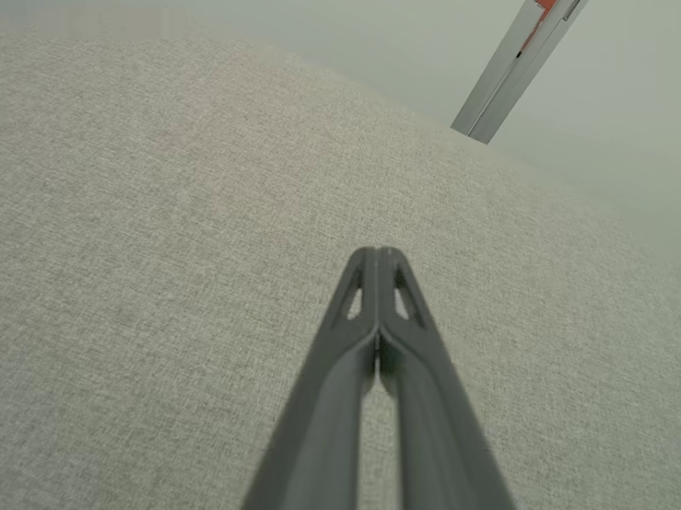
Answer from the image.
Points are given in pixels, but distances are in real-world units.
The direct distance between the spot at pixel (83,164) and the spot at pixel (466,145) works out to 313 millimeters.
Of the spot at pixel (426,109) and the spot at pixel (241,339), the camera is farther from the spot at pixel (426,109).
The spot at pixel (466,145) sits 409 millimeters from the camera.
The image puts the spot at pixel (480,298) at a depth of 257 millimeters.
